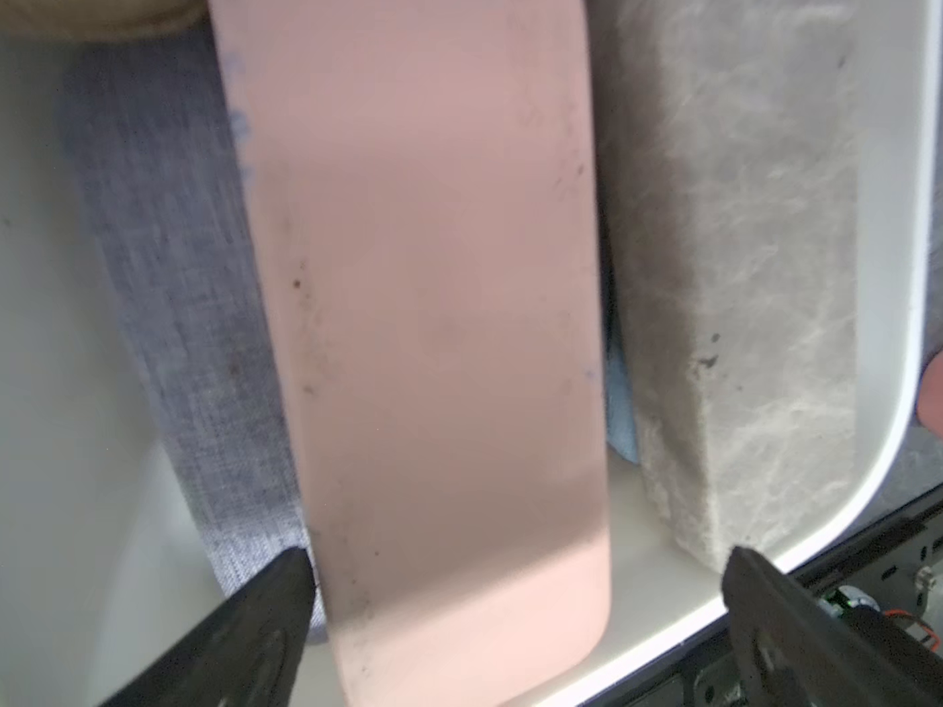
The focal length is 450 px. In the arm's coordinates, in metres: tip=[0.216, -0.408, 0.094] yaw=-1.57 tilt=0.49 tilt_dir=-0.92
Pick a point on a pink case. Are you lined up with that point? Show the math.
Pink case: pixel (425, 250)
Going straight down, the gripper lands at: (510, 543)
Gap right in the picture ≈ -0.016 m
Gap up in the picture ≈ 0.062 m
Picture right, in the arm's axes = (cos(yaw), sin(yaw)) = (cos(-1.57), sin(-1.57)) = (0.001, -1.000)
Picture up, in the arm's axes = (-sin(yaw), cos(yaw)) = (1.000, 0.001)
Move = gap right · picture right + gap up · picture up = -0.016 · (0.001, -1.000) + 0.062 · (1.000, 0.001) = (0.062, 0.016) m
New position = tip + move = (0.216, -0.408) + (0.062, 0.016) = (0.278, -0.392) m
Distance to move = √(0.062² + 0.016²) = 0.064 m
Lined up (within 0.02 m)? 0.064 ≥ 0.02, so no
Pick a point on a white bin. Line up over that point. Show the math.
White bin: pixel (913, 180)
Going straight down, the gripper lands at: (510, 543)
Gap right in the picture ≈ 0.131 m
Gap up in the picture ≈ 0.078 m
Picture right, in the arm's axes = (cos(yaw), sin(yaw)) = (cos(-1.57), sin(-1.57)) = (0.001, -1.000)
Picture up, in the arm's axes = (-sin(yaw), cos(yaw)) = (1.000, 0.001)
Move = gap right · picture right + gap up · picture up = 0.131 · (0.001, -1.000) + 0.078 · (1.000, 0.001) = (0.078, -0.131) m
New position = tip + move = (0.216, -0.408) + (0.078, -0.131) = (0.294, -0.539) m
Distance to move = √(0.078² + (-0.131)²) = 0.152 m
Lined up to begin with (within 0.02 m)? 0.152 ≥ 0.02, so no
